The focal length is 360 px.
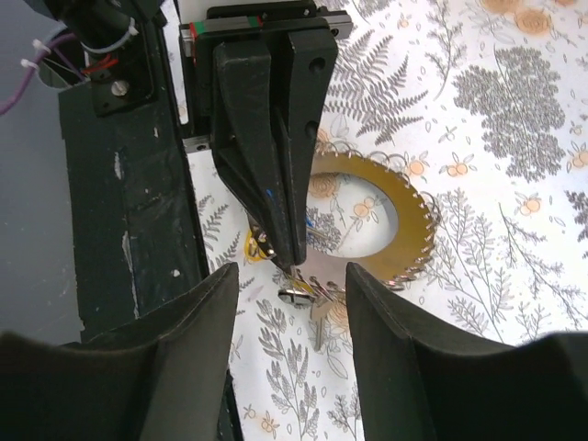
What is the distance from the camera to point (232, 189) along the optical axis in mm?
223

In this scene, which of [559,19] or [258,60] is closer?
[258,60]

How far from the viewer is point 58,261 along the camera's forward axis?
34.0 centimetres

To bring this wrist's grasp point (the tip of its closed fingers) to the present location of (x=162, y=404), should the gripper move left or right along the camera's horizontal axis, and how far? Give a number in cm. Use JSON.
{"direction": "left", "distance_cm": 2.2}

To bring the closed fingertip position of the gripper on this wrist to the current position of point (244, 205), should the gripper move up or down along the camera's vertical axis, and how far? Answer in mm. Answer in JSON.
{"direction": "up", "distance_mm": 31}

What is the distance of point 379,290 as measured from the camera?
10.9 centimetres

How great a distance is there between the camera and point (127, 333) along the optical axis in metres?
0.077

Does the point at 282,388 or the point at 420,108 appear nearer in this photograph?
the point at 282,388

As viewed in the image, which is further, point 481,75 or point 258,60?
point 481,75

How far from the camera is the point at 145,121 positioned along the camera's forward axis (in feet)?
1.224

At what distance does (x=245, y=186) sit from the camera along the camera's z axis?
215mm

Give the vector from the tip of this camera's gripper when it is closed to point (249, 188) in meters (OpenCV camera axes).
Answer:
(-0.025, -0.040, 0.063)

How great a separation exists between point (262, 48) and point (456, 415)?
142 mm

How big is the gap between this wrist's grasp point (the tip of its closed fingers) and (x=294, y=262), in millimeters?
64

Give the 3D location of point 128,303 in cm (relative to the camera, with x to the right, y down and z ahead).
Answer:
(-14.6, 7.0, 31.6)

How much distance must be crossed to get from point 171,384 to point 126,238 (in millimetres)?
298

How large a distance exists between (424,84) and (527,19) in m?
0.115

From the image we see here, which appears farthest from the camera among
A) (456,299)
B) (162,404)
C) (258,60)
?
(456,299)

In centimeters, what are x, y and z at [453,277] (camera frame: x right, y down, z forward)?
(12.3, 4.1, 27.8)

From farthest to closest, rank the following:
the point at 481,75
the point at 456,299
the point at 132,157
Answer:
the point at 132,157 → the point at 481,75 → the point at 456,299

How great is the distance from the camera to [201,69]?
15.5 centimetres

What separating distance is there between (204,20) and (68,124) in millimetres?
319

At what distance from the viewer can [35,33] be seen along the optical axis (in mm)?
439

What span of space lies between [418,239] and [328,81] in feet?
0.498

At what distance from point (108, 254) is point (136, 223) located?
3.7 cm

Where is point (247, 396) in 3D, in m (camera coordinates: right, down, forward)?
(-0.036, 0.133, 0.278)

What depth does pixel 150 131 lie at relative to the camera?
0.368 meters
